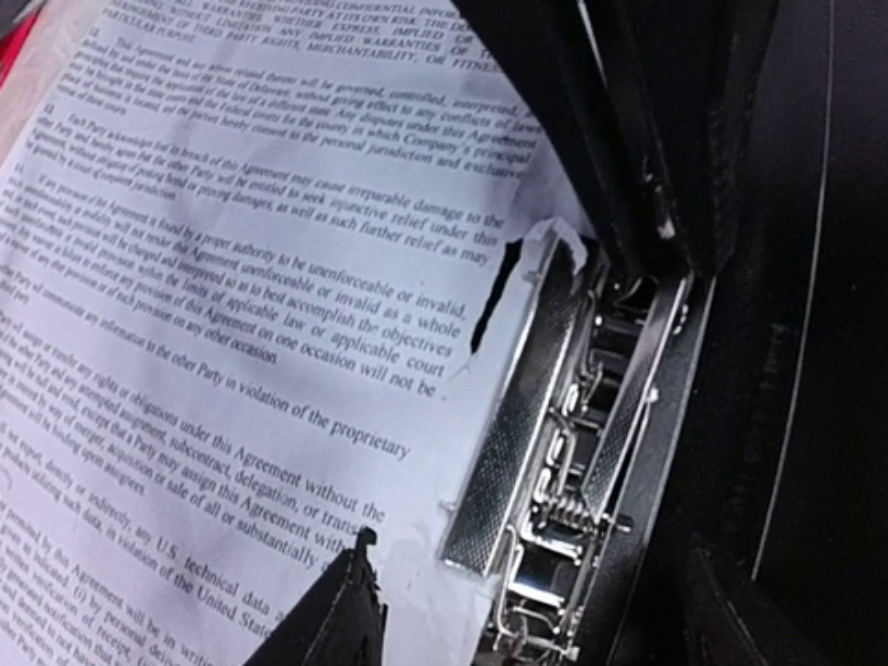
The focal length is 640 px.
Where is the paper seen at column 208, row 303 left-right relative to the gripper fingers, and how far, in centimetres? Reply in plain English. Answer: About 7.9 cm to the left.
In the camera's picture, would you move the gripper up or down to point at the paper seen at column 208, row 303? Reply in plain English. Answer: Up, in the camera frame.
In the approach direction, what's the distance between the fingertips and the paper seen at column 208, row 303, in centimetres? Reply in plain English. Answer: Estimated 5.7 cm.
